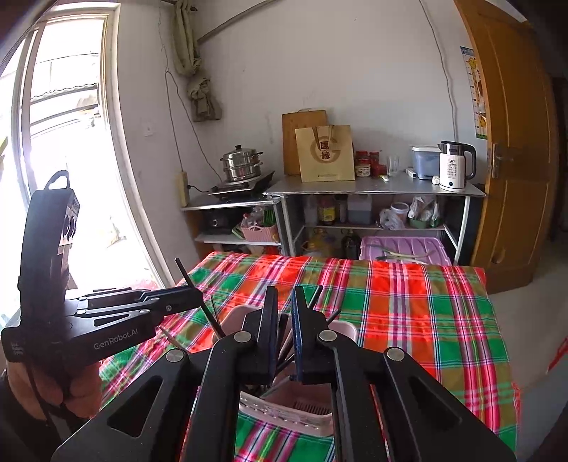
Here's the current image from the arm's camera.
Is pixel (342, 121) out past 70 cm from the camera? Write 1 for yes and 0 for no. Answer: 1
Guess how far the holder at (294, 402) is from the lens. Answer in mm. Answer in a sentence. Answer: From the viewpoint of this photo, the holder at (294, 402) is 242 mm away.
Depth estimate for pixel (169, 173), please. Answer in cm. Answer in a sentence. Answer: Pixel (169, 173) has a depth from the camera of 127.0 cm.
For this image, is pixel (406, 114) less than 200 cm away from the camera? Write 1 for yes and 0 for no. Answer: 1
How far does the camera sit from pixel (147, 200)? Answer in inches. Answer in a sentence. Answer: Looking through the camera, pixel (147, 200) is about 45.6 in away.
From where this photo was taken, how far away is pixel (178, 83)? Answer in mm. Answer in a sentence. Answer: Relative to the camera, pixel (178, 83) sits at a depth of 1157 mm.
